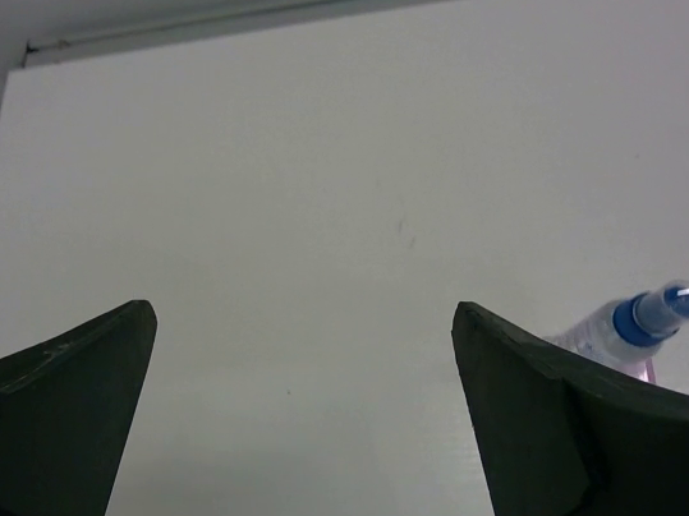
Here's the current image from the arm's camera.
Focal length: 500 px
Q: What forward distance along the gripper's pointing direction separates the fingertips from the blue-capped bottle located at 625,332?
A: About 3.2 cm.
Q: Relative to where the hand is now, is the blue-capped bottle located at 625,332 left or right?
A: Right, no doubt.
